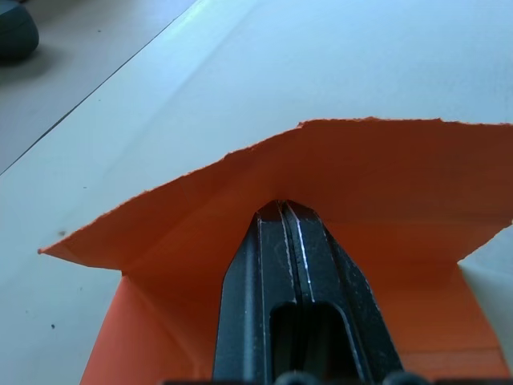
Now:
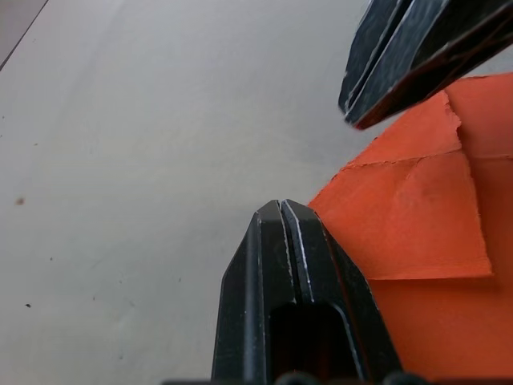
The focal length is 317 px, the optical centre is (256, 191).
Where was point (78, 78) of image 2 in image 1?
[128, 137]
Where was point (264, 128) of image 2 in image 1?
hidden
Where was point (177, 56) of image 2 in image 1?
[215, 141]
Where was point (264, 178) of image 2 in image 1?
hidden
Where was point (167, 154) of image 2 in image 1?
hidden
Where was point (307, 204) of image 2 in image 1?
hidden
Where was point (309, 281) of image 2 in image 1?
on the gripper
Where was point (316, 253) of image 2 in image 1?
on the gripper
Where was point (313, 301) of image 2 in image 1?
on the gripper
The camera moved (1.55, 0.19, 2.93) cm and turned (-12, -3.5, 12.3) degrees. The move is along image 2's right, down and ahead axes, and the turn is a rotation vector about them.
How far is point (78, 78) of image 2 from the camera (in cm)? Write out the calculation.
In image 1: (128, 137)
Lens distortion: small
With the camera's turn undone = (128, 137) rotated by (12, 3.5, -12.3) degrees = (128, 96)
Disparity in x = 128 − 78 = 50 px
Pixels from centre = 128 − 256 = -128 px
Depth = (focal length × move right − pixels from centre × move ahead) ÷ disparity = (317 × 1.55 − (-128) × 2.93) ÷ 50 = (491.35 − (-375.04)) ÷ 50 = 866.39 ÷ 50 = 17.3 cm
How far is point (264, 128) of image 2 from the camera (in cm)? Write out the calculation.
In image 1: hidden, so can't triangulate
Depth by eye ≈ 12.4 cm
